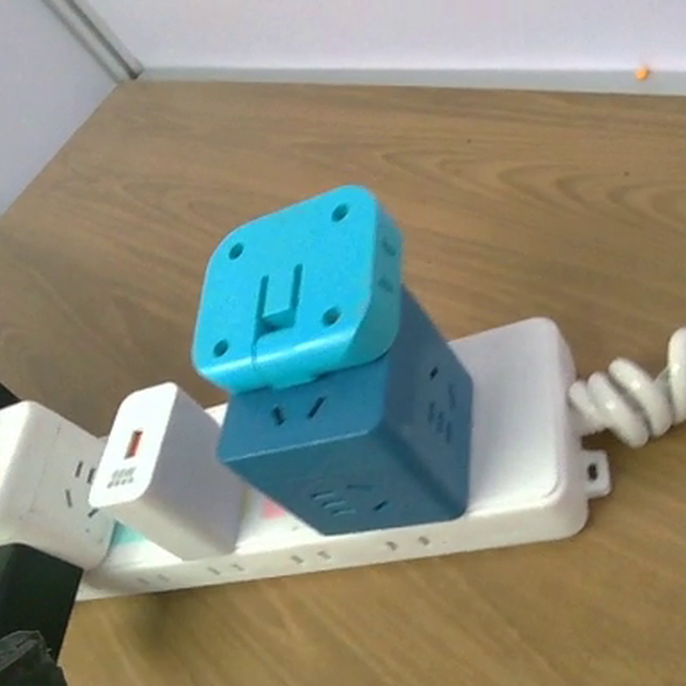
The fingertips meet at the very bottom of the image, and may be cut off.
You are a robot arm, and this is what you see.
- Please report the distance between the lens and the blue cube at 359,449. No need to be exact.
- It's 191 millimetres away.
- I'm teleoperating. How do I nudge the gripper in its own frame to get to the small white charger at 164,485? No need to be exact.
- Shift 76 millimetres to the left, 52 millimetres down and 137 millimetres forward.
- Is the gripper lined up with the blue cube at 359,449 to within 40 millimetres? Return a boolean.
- true
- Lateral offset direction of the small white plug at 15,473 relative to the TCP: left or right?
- From what I can see, left.
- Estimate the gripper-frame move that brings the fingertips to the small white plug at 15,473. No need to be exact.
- Measured from the fingertips in the gripper frame, the small white plug at 15,473 lies 145 millimetres to the left, 63 millimetres down and 164 millimetres forward.
